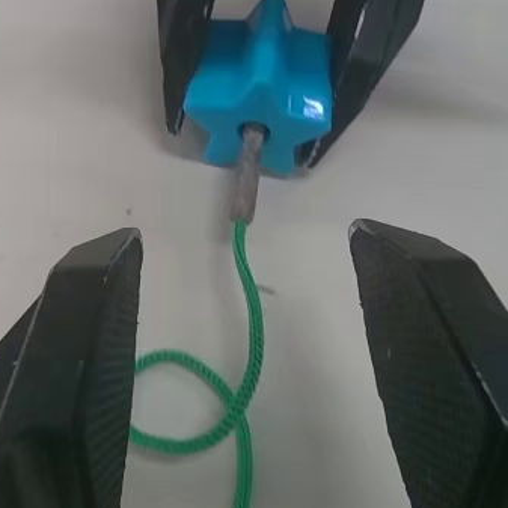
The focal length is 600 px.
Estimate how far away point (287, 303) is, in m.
0.125
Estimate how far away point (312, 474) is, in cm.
10.5
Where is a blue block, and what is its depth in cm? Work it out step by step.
Pixel: (263, 70)
Opposite edges: (196, 71), (330, 90)
Apparent size = sqrt((330 - 196)**2 + (90 - 71)**2) = 135 px
Physical size ~ 3.0 cm
Depth = focal length * physical size / apparent size = 600 * 3.0 / 135 = 13.3 cm
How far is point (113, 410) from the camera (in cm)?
7.0
